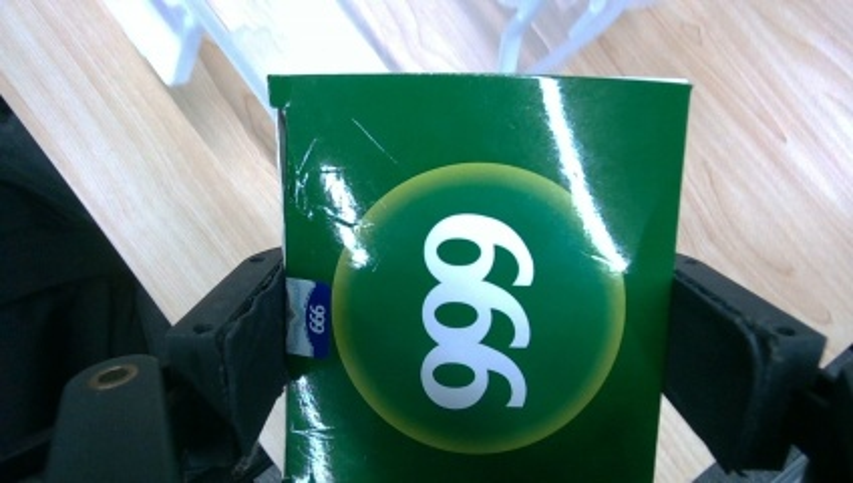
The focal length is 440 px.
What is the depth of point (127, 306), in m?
0.370
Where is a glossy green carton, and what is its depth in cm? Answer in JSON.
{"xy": [481, 186], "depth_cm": 7.7}
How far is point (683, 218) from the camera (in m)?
0.304
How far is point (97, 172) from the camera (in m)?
0.292
